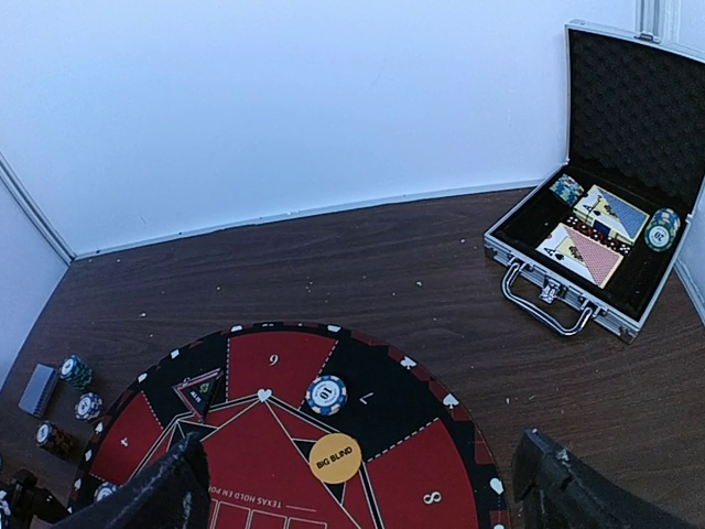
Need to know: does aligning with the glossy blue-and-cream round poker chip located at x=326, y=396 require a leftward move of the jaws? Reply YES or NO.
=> YES.
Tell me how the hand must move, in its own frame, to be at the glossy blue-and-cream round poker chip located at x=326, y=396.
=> Left by 3.2 centimeters, down by 16.9 centimeters, forward by 20.0 centimeters.
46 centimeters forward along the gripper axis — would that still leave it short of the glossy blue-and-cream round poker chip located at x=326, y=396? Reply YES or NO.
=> NO.
